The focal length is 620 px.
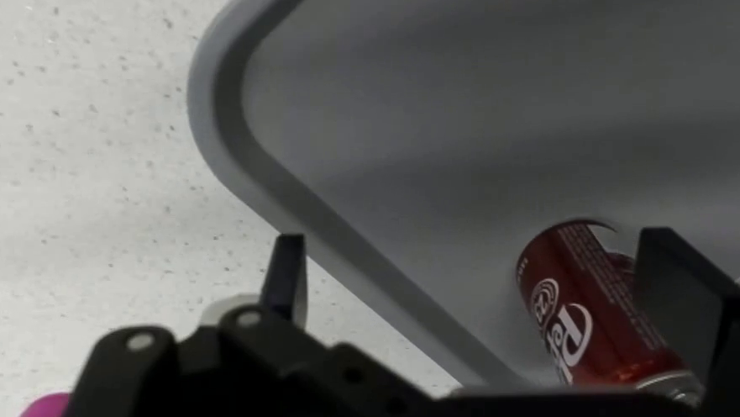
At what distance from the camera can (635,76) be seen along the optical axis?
274 millimetres

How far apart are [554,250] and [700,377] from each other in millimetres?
169

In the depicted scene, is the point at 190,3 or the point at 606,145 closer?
the point at 190,3

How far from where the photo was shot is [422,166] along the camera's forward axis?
11.36 inches

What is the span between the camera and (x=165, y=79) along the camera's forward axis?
0.856 feet

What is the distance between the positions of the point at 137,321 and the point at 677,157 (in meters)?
0.281

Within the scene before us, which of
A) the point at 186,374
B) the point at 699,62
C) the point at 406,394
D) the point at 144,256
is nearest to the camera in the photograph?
the point at 406,394

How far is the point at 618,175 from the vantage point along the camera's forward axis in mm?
298

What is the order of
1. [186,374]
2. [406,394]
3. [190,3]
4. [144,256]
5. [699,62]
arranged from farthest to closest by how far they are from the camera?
[144,256] > [699,62] > [190,3] > [186,374] > [406,394]

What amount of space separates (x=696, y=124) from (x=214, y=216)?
23.0 cm

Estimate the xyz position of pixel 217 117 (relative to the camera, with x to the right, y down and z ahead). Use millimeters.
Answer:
(-66, -39, 264)

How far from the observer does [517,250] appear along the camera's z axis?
0.315m

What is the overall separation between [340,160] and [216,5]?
3.39 inches

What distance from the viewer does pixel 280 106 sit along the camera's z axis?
0.269m

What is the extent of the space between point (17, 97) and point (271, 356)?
221mm

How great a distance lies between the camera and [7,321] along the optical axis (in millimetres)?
318

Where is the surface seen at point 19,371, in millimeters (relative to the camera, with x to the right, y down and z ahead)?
(-191, 89, 334)

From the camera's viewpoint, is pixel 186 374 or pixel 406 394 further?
pixel 186 374

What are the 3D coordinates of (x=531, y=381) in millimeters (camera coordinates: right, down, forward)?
(93, 100, 362)

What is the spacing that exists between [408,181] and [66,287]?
0.181 metres

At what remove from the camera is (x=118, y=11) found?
24.6cm

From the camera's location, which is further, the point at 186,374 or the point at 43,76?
the point at 43,76

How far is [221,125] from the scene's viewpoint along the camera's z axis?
265 millimetres
